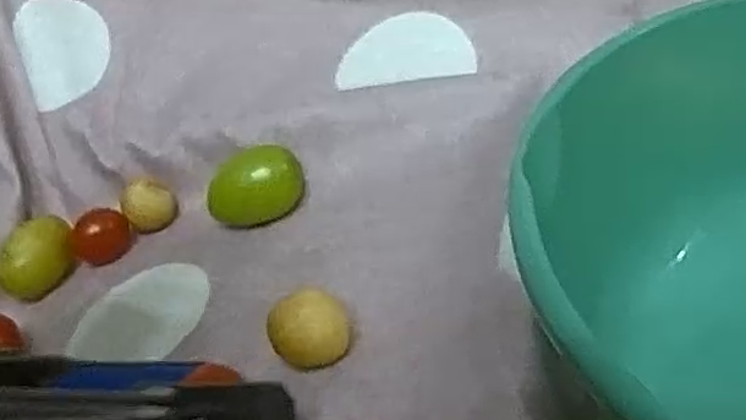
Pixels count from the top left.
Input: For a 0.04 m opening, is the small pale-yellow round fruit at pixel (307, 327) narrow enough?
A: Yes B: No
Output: A: Yes
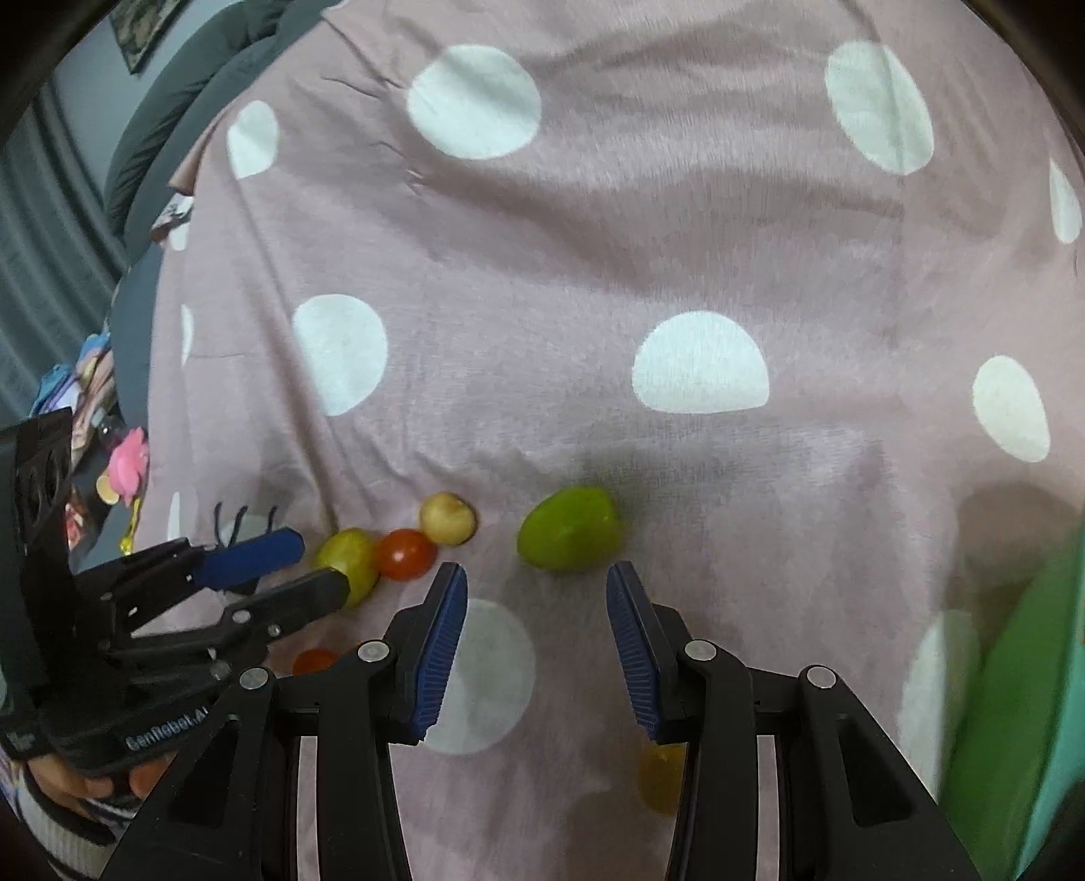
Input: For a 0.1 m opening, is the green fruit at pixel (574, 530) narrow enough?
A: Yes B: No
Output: A: Yes
